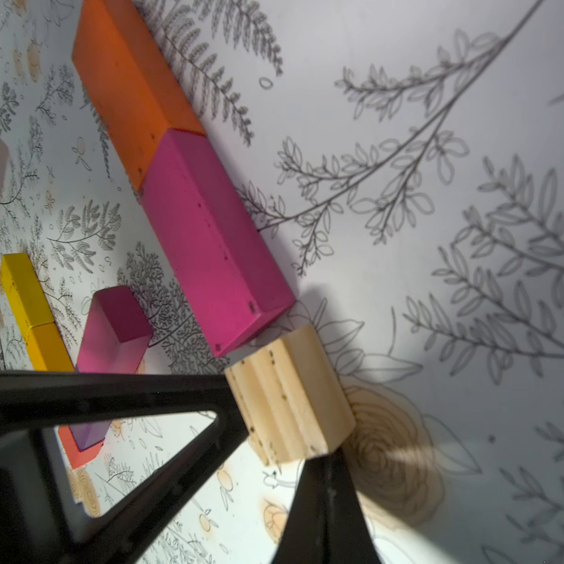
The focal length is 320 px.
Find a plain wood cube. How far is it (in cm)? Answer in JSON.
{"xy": [285, 395], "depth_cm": 8.5}
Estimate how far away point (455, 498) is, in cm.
7.6
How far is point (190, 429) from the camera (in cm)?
14.4
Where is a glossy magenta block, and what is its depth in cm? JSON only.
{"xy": [207, 234], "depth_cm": 9.0}
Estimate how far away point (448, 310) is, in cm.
7.0
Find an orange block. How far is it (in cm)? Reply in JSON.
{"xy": [130, 87], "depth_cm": 10.2}
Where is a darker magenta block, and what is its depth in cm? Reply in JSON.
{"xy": [114, 327], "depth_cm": 13.9}
